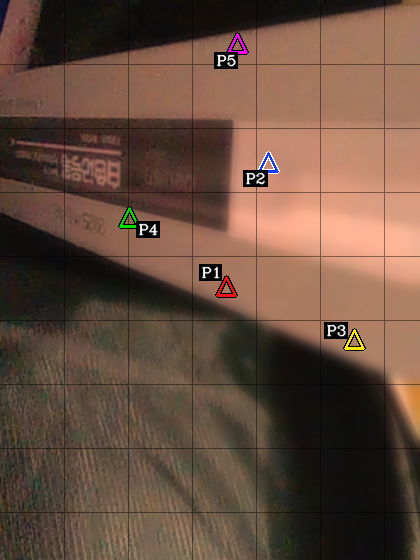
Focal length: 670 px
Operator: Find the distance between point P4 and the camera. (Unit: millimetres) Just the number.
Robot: 100
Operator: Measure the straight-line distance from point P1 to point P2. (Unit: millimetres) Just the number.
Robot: 17
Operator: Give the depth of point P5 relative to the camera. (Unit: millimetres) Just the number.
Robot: 77
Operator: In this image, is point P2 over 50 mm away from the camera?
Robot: Yep.
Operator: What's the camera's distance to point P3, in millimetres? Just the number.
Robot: 68
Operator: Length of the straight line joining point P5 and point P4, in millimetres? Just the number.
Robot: 34
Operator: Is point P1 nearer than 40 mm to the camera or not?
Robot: Nope.
